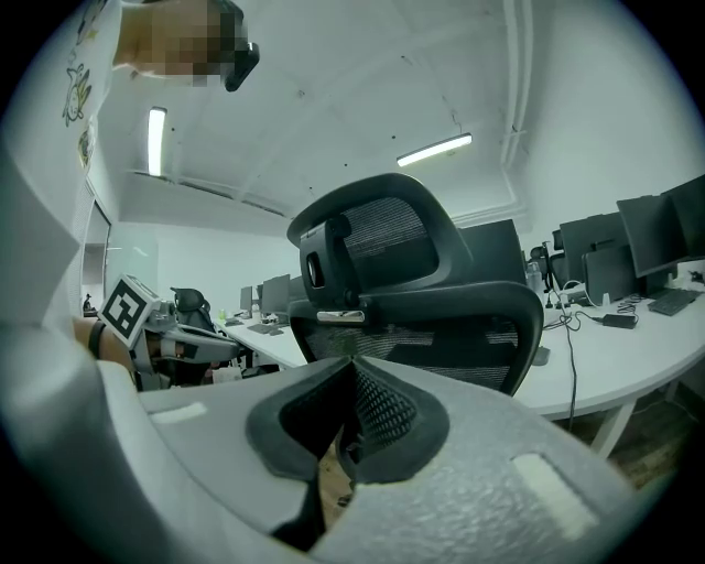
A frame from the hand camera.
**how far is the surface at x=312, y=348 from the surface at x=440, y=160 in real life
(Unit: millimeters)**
Approximately 3426 mm

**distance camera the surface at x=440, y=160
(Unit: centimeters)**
Approximately 238.9 cm

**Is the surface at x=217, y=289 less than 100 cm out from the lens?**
No

